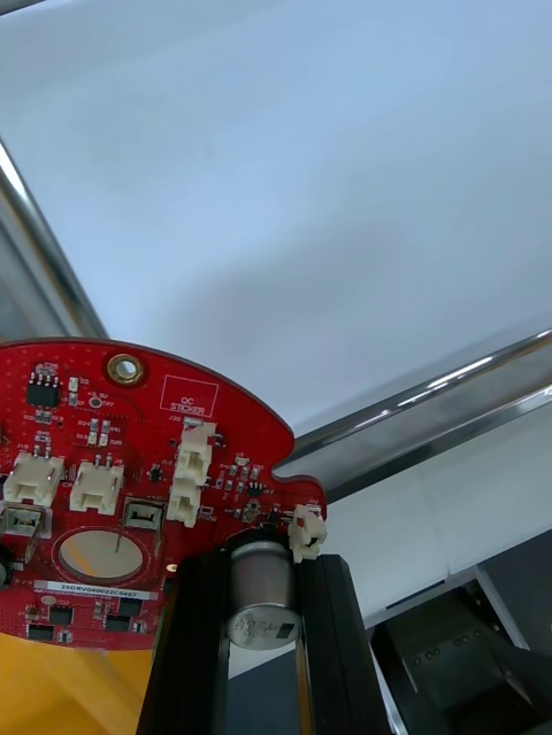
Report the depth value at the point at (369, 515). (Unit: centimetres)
around 28.2 centimeters
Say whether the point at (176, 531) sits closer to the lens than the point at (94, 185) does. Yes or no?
yes
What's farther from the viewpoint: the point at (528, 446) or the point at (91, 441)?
the point at (528, 446)
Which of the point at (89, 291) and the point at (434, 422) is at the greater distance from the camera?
the point at (434, 422)
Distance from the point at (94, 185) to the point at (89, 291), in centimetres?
around 4.4 centimeters
